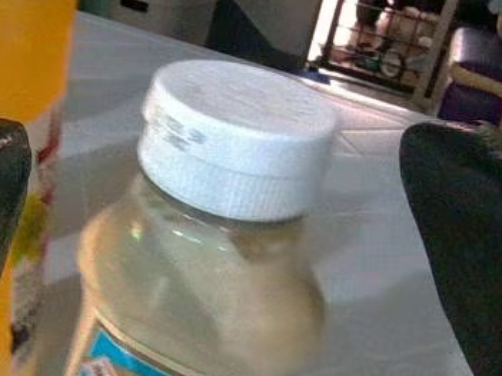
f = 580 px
Q1. Is the breadth of the white screw lid at x=236, y=136 smaller than 1.6 centimeters? Return a boolean.
A1. False

